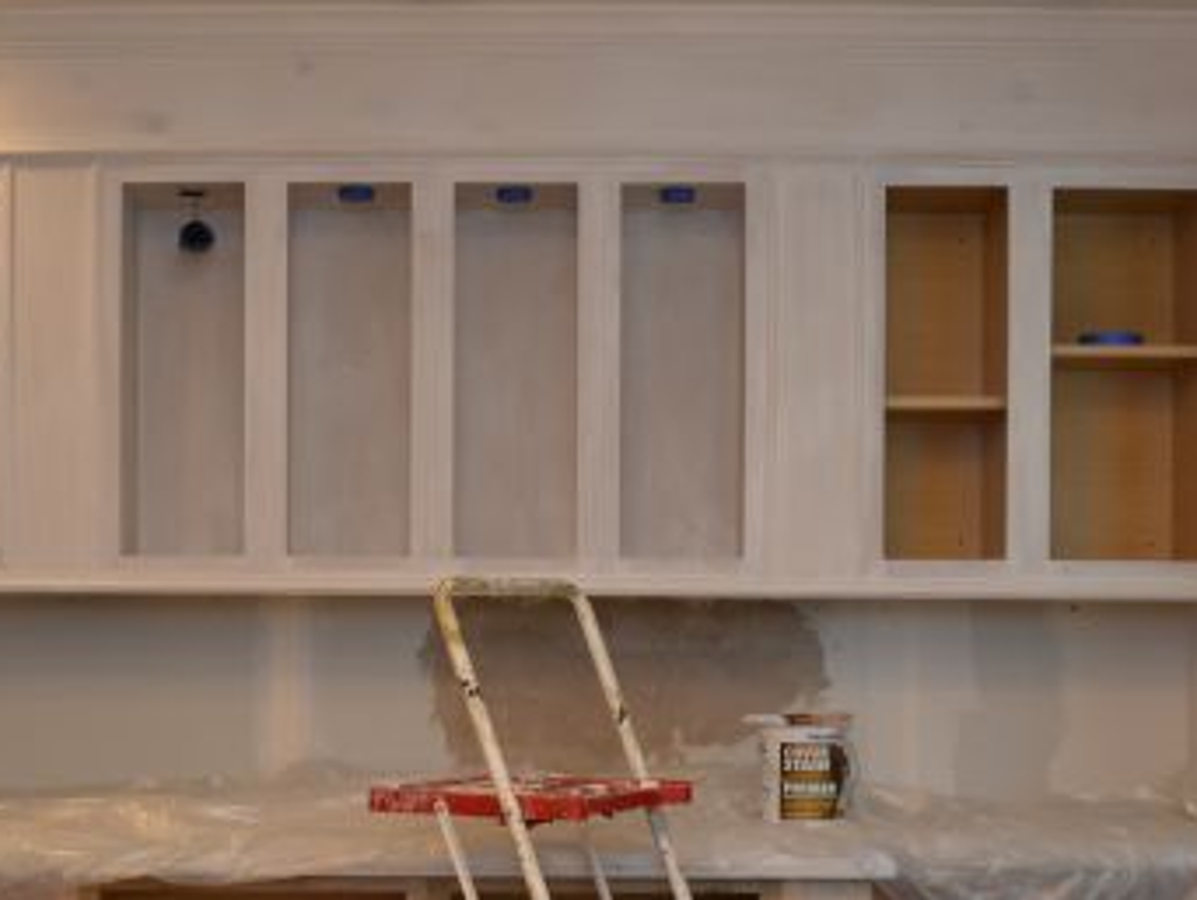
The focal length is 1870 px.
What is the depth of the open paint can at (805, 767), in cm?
337.5
